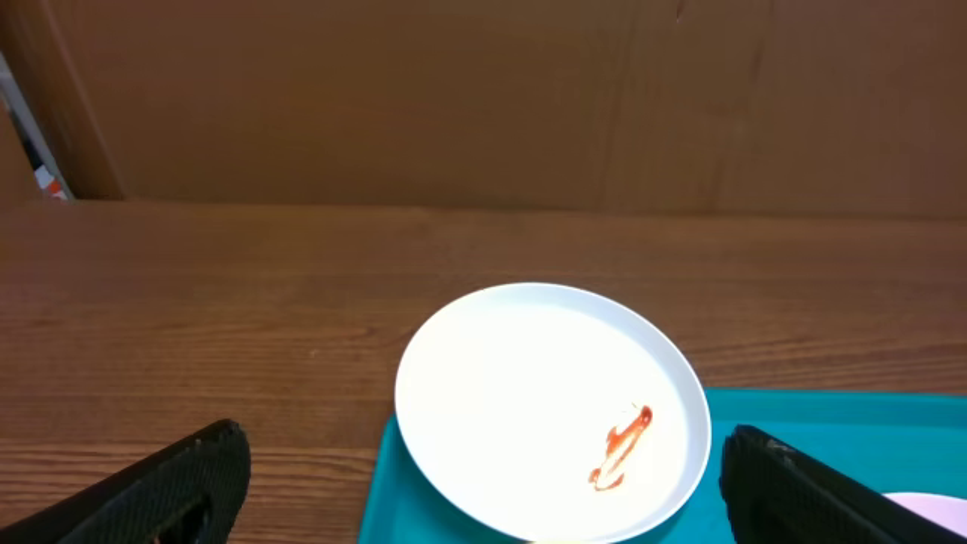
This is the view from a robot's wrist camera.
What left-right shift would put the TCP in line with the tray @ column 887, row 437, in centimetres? 25.8cm right to line up with the tray @ column 887, row 437.
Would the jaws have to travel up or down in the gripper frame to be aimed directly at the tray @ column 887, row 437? In the gripper frame, pointing straight at the tray @ column 887, row 437 requires the gripper to move down.
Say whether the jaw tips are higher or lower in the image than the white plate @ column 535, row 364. The jaw tips are lower in the image.
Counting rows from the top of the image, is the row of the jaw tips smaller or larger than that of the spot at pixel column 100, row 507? The row number is smaller for the jaw tips.
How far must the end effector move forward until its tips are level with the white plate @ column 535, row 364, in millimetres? 207mm or so.
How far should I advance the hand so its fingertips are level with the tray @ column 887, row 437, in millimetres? Estimated 163mm.
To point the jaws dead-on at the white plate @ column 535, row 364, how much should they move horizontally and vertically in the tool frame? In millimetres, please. The alignment correction needed for the white plate @ column 535, row 364 in the tool frame is 35mm right and 134mm down.
